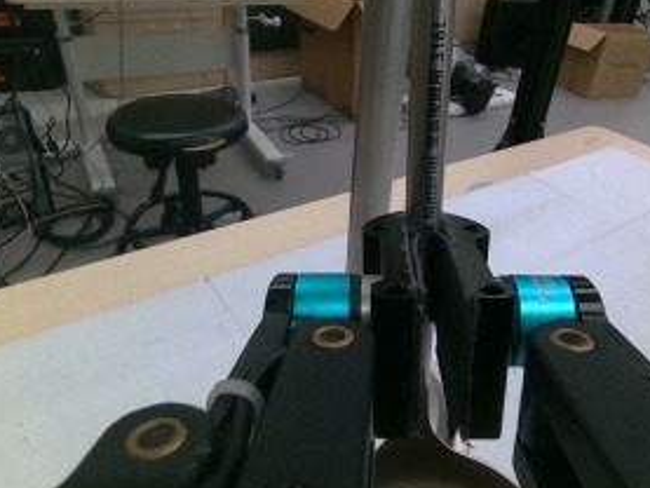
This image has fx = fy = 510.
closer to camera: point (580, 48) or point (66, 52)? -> point (66, 52)
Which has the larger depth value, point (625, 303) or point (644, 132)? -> point (644, 132)
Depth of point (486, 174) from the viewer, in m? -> 0.63
